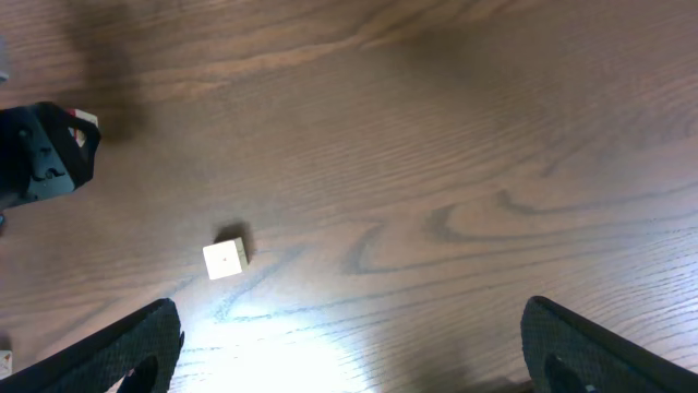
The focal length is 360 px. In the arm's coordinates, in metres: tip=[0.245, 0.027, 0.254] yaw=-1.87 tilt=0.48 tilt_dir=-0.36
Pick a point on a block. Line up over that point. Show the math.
Block: at (224, 254)
Where the gripper would land: (337, 242)
Gap right in the picture ≈ -0.105 m
Gap up in the picture ≈ -0.009 m
Picture right, in the arm's axes = (cos(yaw), sin(yaw)) = (cos(-1.87), sin(-1.87)) = (-0.295, -0.956)
Picture up, in the arm's axes = (-sin(yaw), cos(yaw)) = (0.956, -0.295)
Move = gap right * picture right + gap up * picture up = -0.105 * (-0.295, -0.956) + (-0.009) * (0.956, -0.295) = (0.022, 0.103) m
New position = tip + move = (0.245, 0.027) + (0.022, 0.103) = (0.267, 0.130) m
Length of the move = sqrt(0.022^2 + 0.103^2) = 0.105 m
Lined up to begin with (within 0.02 m)? 0.105 >= 0.02, so no
